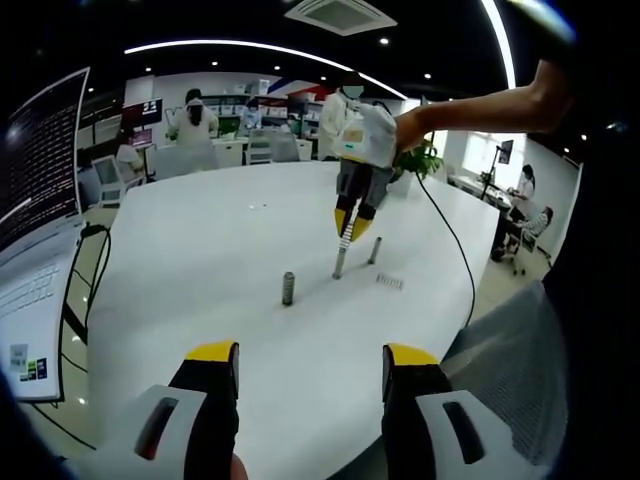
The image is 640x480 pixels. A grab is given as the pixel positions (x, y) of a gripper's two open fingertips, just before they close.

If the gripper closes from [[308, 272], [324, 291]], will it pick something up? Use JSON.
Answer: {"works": false, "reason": "misses"}

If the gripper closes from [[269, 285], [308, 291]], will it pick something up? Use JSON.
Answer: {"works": true}

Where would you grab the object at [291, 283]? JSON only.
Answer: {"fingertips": [[275, 294], [300, 287]]}

